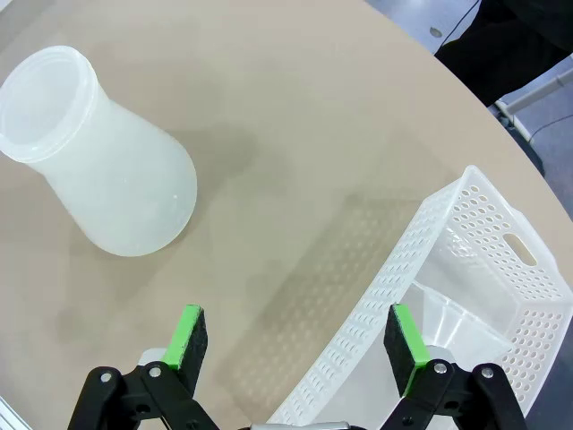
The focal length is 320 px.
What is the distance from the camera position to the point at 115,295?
0.233 metres

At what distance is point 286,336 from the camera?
10.02 inches

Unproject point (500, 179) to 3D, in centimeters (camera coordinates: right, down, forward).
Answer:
(25.0, -4.8, 32.2)

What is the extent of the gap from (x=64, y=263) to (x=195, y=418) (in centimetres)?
22.3

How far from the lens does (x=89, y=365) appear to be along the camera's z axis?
0.220 meters

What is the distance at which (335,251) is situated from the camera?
0.892ft

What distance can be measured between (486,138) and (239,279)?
12.53 inches

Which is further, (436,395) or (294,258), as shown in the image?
(294,258)

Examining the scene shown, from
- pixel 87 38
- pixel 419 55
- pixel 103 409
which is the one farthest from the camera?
pixel 419 55

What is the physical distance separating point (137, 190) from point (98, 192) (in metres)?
0.029

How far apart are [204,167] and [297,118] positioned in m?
0.094

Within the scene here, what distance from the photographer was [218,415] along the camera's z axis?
0.768ft

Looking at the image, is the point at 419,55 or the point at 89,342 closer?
the point at 89,342

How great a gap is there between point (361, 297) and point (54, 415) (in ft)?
1.020

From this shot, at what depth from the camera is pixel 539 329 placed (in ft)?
0.861

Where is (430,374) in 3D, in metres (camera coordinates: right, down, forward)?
(0.047, 0.051, 0.092)

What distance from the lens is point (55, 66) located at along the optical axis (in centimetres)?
8.8

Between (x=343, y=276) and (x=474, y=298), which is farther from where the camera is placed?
(x=474, y=298)

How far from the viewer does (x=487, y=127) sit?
33.0 centimetres

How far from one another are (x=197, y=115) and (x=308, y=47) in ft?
0.439

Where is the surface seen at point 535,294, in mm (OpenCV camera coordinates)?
(275, 82, 279)

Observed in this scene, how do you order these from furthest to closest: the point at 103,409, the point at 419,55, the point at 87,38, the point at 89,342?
the point at 419,55 → the point at 87,38 → the point at 89,342 → the point at 103,409

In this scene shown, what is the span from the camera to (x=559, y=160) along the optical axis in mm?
1589
